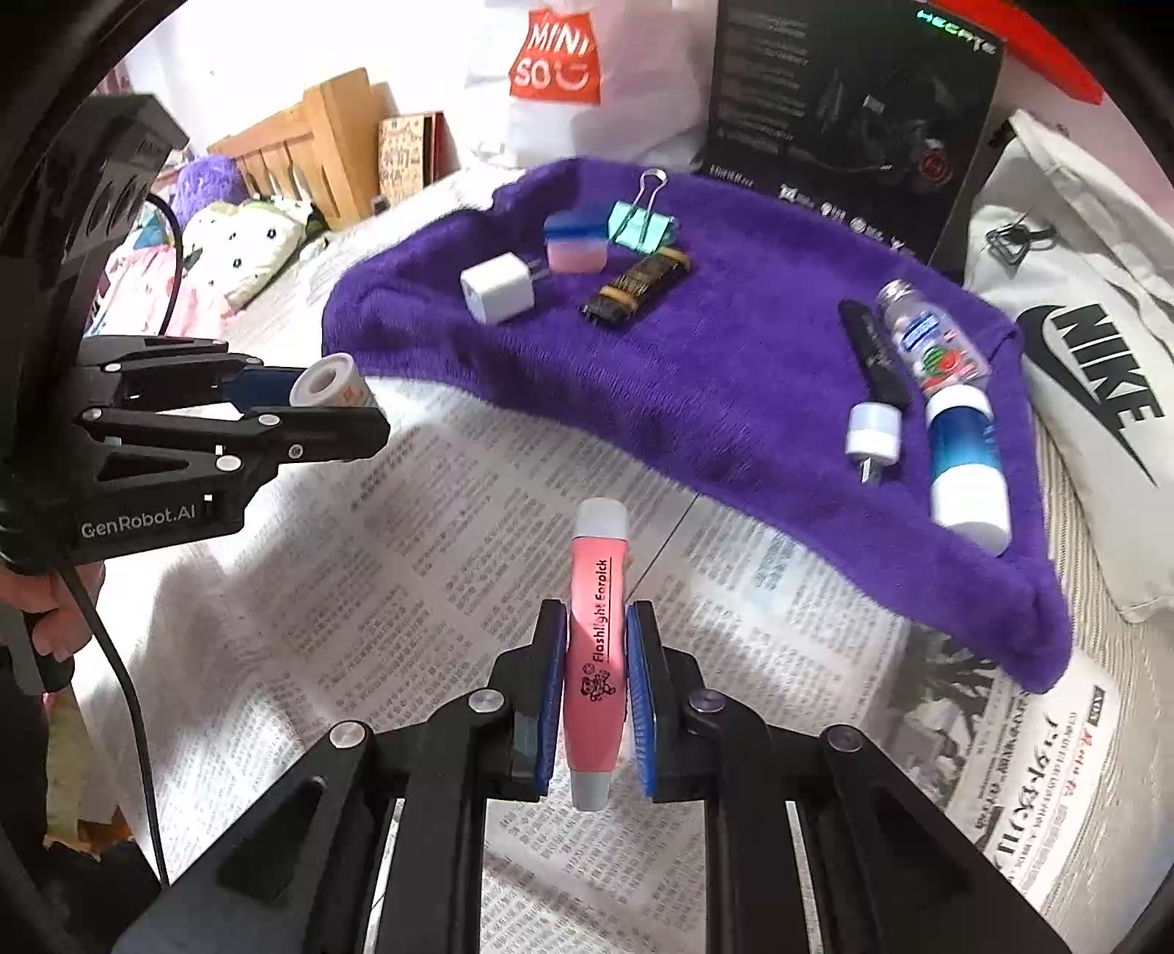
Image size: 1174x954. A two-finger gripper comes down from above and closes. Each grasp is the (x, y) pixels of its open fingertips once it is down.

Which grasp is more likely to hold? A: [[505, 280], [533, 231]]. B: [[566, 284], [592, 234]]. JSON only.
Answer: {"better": "B", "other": "misses"}

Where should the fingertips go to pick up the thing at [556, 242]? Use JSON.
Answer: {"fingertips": [[532, 256], [627, 256]]}

